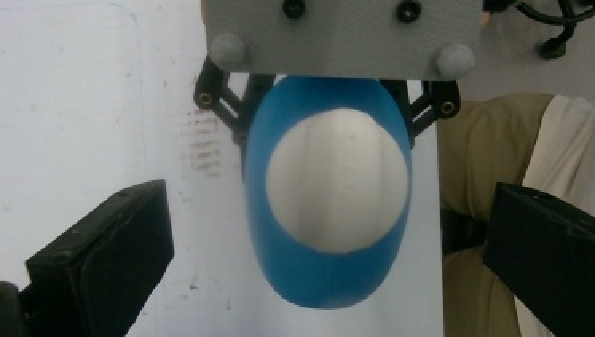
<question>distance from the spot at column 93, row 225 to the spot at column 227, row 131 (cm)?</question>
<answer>28.7 centimeters or so.</answer>
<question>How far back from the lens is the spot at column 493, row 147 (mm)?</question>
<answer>The camera is 445 millimeters from the spot at column 493, row 147.</answer>
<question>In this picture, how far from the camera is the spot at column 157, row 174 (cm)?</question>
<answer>Around 35.2 centimeters.</answer>
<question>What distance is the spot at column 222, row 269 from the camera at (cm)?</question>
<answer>About 35.3 centimeters.</answer>
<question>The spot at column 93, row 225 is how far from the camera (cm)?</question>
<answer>It's roughly 7.1 centimeters from the lens.</answer>
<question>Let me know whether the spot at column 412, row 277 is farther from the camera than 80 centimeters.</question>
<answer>No</answer>
